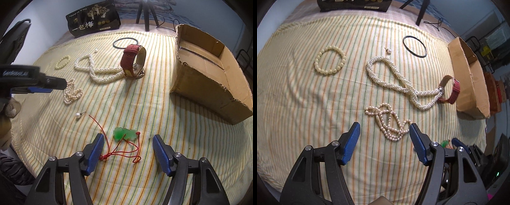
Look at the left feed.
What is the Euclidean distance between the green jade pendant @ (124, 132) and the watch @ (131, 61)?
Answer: About 9.8 centimetres
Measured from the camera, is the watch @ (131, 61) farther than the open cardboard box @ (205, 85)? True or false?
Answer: True
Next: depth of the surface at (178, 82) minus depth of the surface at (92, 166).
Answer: About 3.8 centimetres
